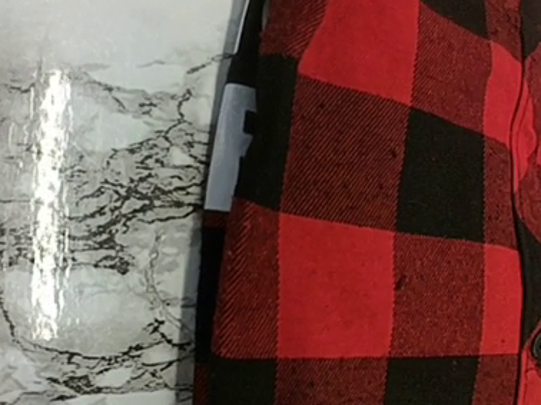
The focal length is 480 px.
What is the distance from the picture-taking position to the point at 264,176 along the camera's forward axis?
124 mm

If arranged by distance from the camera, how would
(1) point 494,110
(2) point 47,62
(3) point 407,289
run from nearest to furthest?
(2) point 47,62
(3) point 407,289
(1) point 494,110

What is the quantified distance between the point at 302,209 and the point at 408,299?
4.6cm

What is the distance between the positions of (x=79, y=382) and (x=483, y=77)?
0.540 ft

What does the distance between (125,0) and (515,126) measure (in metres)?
0.151

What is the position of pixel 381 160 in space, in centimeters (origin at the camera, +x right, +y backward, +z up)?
(3.3, -14.1, 1.2)

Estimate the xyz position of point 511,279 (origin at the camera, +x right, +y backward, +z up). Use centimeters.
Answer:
(8.8, -16.0, -2.8)

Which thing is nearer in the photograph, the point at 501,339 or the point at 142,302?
the point at 142,302

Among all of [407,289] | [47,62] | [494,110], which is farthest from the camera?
[494,110]

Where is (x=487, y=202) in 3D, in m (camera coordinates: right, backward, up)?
(0.077, -0.160, 0.000)

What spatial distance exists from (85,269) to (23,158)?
32 millimetres

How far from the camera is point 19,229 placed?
0.107 meters

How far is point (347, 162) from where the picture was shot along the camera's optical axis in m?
0.136

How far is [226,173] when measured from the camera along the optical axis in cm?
13.5

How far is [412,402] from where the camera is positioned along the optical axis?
14.2 cm

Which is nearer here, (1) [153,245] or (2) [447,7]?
(1) [153,245]

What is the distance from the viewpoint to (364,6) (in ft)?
0.443

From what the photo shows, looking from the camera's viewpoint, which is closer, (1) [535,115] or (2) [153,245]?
(2) [153,245]

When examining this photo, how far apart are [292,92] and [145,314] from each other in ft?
0.234

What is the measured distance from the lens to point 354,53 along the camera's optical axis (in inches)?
5.31

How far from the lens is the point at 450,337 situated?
0.148m

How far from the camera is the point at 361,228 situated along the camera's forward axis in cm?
13.8

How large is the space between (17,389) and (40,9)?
9.8 centimetres
